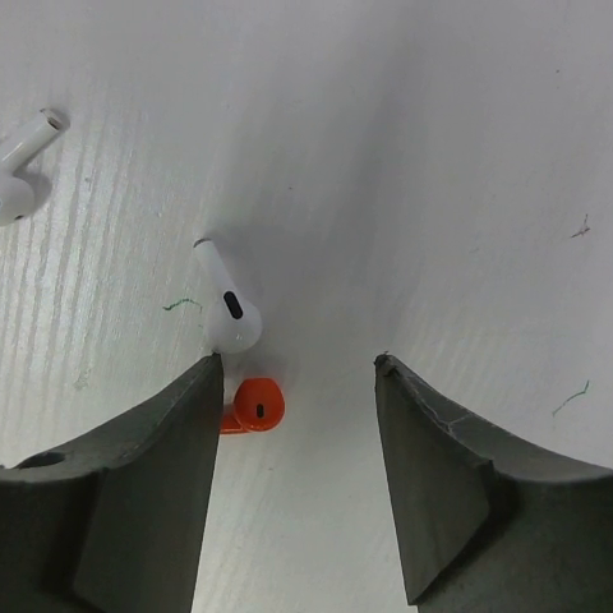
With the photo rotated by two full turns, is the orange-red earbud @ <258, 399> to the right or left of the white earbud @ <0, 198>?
right
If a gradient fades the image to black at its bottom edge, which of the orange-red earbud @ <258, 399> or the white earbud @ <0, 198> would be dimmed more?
the orange-red earbud
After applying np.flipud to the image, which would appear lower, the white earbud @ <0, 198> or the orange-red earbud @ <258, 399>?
the white earbud
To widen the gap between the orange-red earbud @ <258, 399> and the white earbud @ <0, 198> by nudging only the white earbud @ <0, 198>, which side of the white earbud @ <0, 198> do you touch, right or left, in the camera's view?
right
